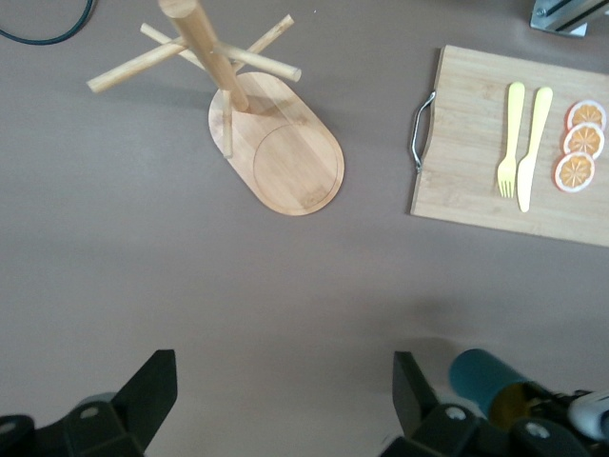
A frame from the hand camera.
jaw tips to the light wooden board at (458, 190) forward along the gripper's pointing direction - 37 centimeters
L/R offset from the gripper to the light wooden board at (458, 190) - 23 centimeters right
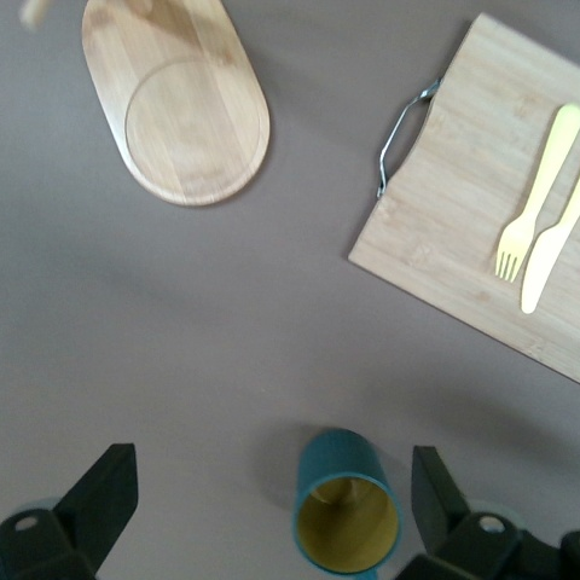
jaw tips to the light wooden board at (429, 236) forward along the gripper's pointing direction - 26 centimeters
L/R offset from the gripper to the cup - 4 centimeters right
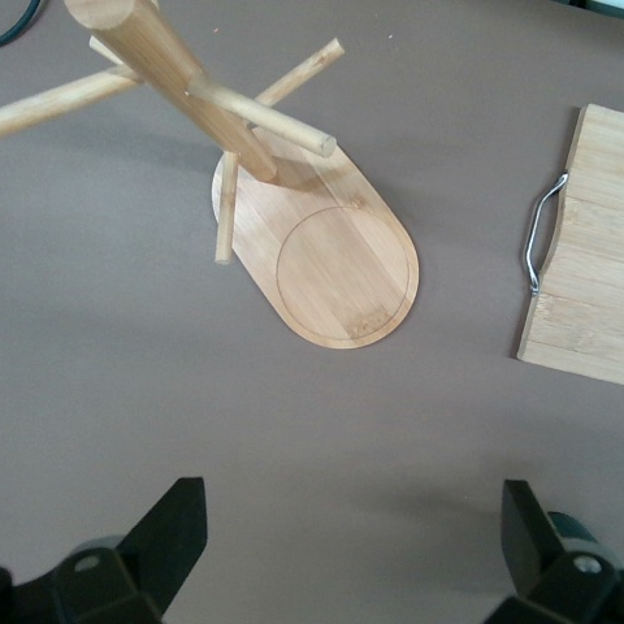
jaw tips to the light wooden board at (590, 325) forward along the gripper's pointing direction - 30 centimeters
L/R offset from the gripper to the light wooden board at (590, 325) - 20 centimeters right
